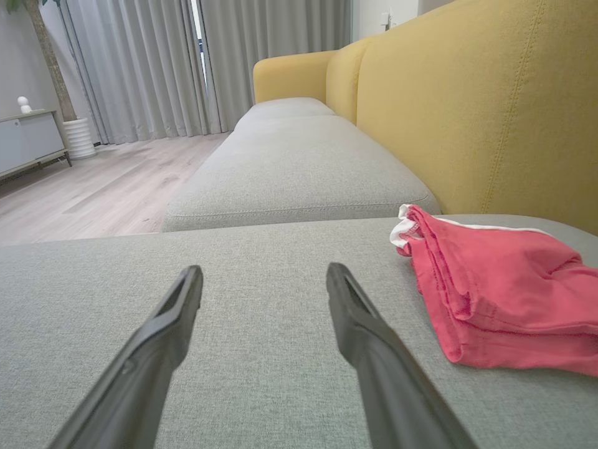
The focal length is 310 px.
* **foreground pick, point (x=30, y=200) vs point (x=264, y=253):** Point (x=264, y=253).
* **est. distance point (x=264, y=253) to point (x=30, y=200):** 224 cm.
* **d(point (x=76, y=181), point (x=563, y=330)):** 265 cm.
* **camera depth of point (x=563, y=330):** 20 cm.
* **measured distance point (x=271, y=36) to point (x=117, y=173):** 206 cm.
* **point (x=331, y=106) camera depth:** 217 cm.
